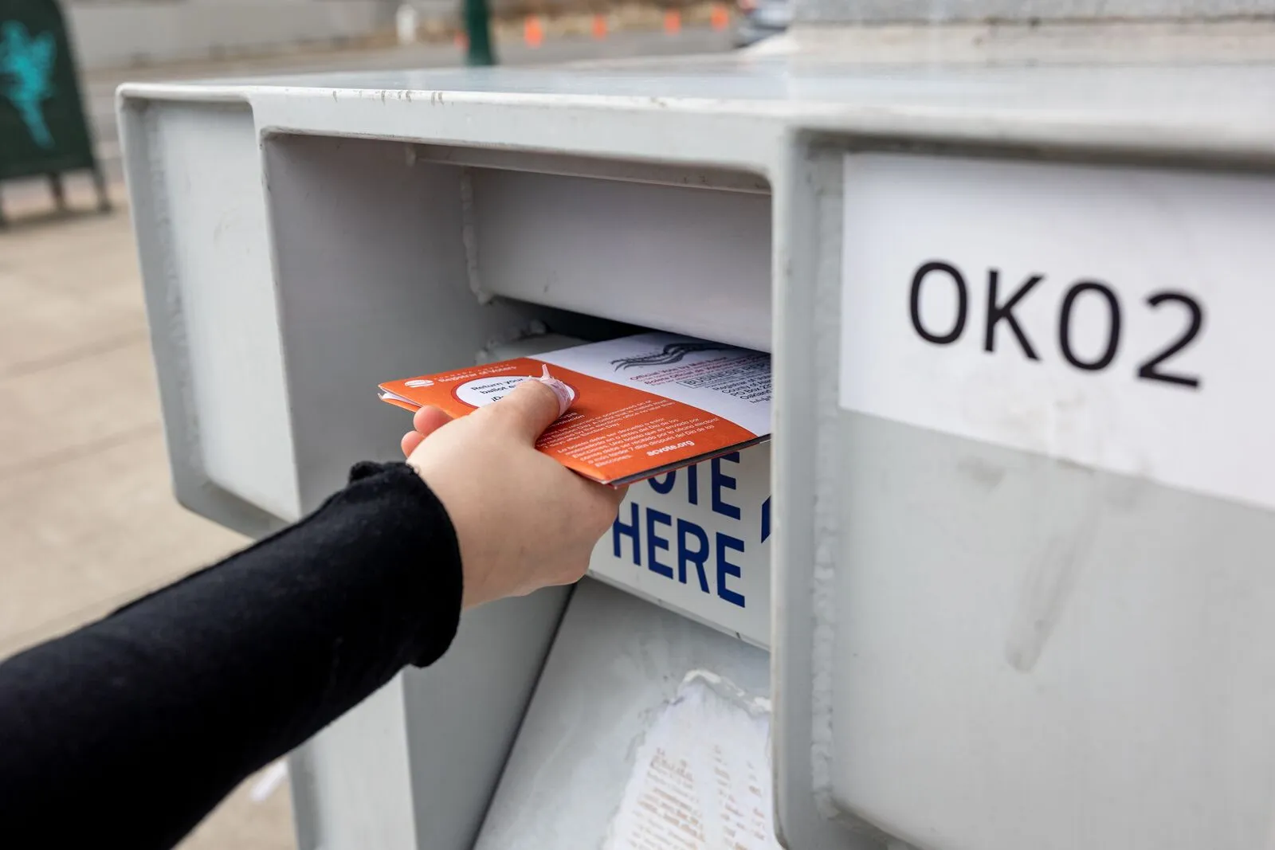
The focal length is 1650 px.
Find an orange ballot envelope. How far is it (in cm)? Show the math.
Location: (625, 401)
Endpoints: (380, 390), (766, 405)
Size in the image = √((766 − 380)² + (405 − 390)²) = 386 px
True size ≈ 18.0 cm
Distance = focal length × true size ÷ size in the image = 1650 × 18.0 ÷ 386 = 76.9 cm
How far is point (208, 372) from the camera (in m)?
0.968
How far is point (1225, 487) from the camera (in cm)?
54.6
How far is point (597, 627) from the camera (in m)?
1.025
